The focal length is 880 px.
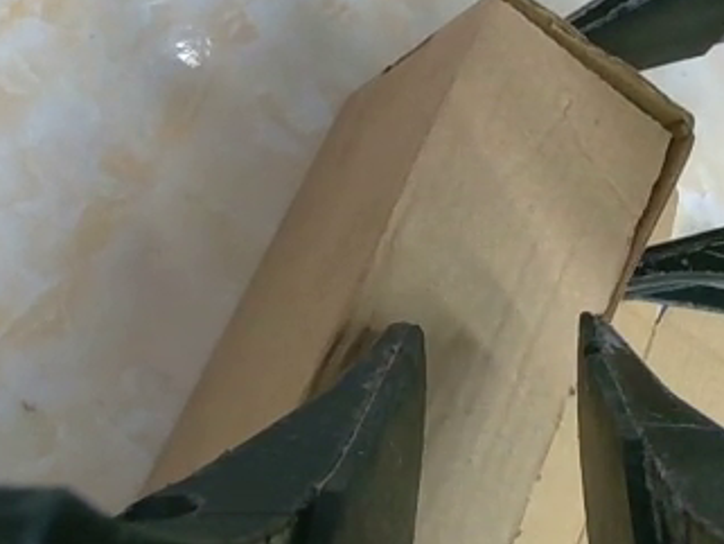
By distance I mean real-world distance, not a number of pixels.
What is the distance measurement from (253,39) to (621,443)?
17.1 centimetres

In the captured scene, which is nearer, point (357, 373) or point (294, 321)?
point (357, 373)

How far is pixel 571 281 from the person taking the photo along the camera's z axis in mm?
166

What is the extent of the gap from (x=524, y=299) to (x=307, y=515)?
9.7 cm

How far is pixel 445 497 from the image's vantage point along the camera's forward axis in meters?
0.156

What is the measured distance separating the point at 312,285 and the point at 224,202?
6.3cm

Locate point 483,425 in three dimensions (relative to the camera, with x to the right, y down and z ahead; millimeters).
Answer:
(22, 28, 159)

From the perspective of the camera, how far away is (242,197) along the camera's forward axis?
9.18 inches

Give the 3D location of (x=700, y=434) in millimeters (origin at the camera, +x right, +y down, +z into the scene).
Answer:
(36, 17, 91)

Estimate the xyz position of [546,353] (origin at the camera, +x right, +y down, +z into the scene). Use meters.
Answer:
(0.035, 0.015, 0.164)

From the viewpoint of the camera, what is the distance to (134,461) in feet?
0.732

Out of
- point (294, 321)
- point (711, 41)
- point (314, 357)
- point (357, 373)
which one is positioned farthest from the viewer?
point (711, 41)

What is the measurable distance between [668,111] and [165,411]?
0.139 metres

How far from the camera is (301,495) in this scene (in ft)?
0.261

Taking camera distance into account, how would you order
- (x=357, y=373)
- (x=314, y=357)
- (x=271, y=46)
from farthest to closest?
(x=271, y=46)
(x=314, y=357)
(x=357, y=373)

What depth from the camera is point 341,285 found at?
0.521ft

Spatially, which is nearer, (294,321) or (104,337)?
(294,321)

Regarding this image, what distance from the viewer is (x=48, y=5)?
0.210m

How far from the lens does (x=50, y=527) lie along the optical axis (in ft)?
0.120

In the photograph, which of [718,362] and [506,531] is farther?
[718,362]

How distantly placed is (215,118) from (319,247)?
0.059 m

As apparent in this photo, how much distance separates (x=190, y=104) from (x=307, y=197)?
1.46 inches

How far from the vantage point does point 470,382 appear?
15.8 cm
